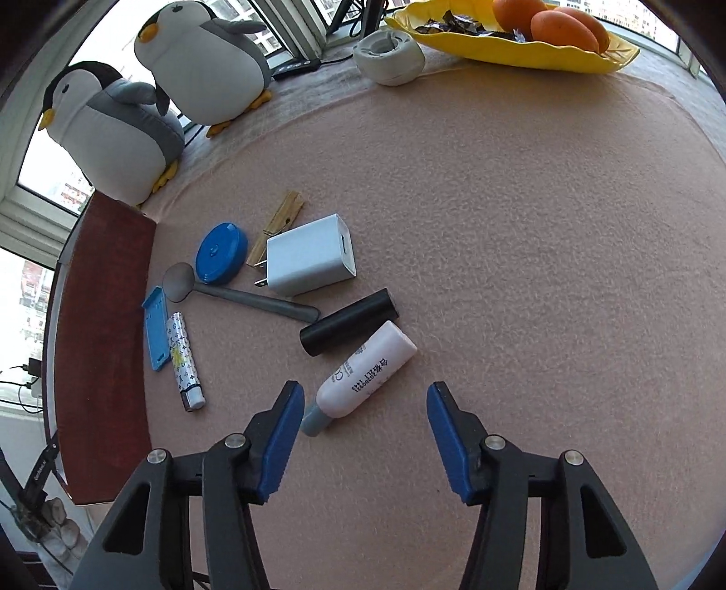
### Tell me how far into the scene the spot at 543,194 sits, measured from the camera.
134 mm

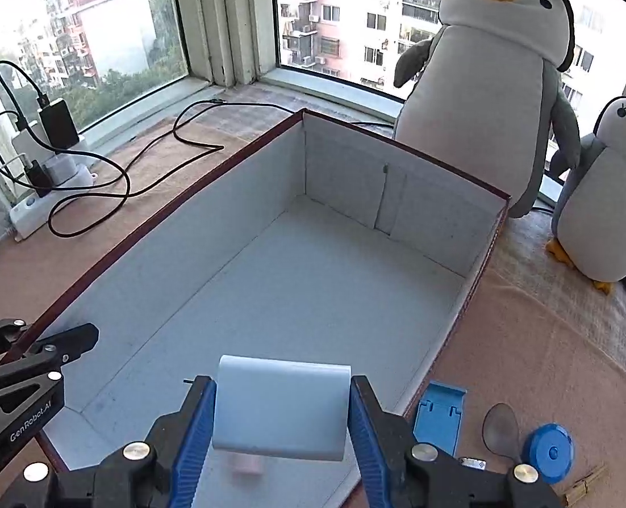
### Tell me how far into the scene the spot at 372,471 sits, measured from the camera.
73 mm

